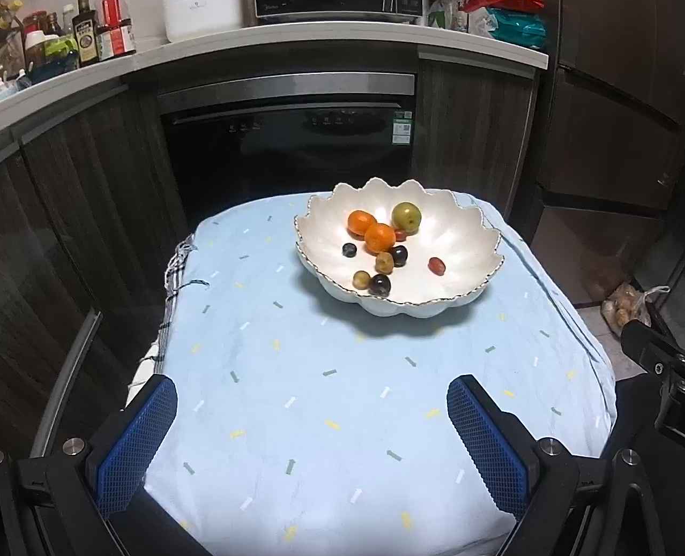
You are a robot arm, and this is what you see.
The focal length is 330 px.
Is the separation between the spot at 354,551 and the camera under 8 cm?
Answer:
no
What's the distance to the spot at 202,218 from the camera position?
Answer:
Maybe 82.2 cm.
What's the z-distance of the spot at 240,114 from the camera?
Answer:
Estimated at 64.6 cm.
